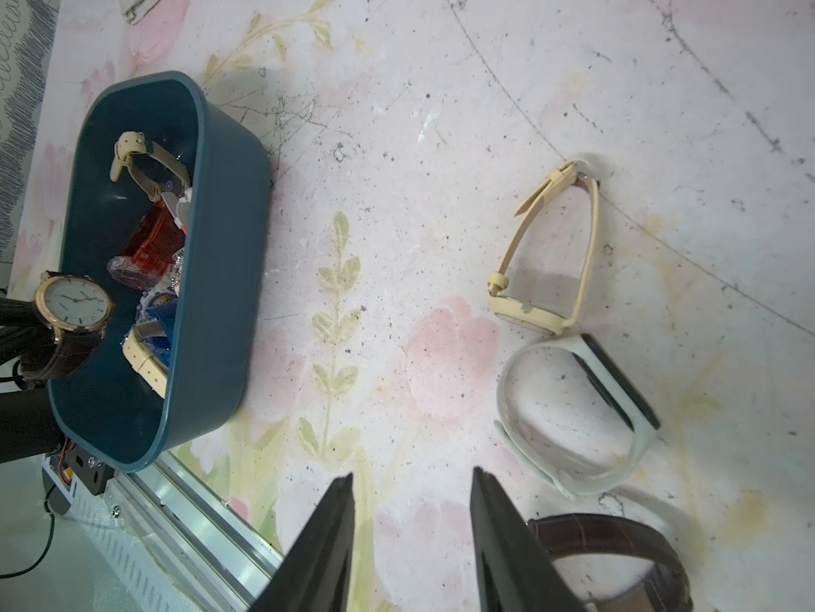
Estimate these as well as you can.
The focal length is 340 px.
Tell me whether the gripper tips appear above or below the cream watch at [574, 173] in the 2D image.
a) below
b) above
a)
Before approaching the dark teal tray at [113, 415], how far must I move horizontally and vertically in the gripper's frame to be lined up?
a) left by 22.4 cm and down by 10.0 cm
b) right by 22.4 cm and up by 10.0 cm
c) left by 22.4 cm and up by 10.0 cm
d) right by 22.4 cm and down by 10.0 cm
a)
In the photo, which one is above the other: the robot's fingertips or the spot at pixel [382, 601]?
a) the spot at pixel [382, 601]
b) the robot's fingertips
b)
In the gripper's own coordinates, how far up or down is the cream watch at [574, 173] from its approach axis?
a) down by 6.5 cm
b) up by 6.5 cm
b)
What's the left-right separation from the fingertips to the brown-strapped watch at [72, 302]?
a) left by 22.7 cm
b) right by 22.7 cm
a)
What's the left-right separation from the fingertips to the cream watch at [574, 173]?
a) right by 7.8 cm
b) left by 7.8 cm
a)
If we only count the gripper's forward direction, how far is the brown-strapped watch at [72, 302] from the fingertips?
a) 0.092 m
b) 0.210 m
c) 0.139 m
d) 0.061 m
c)
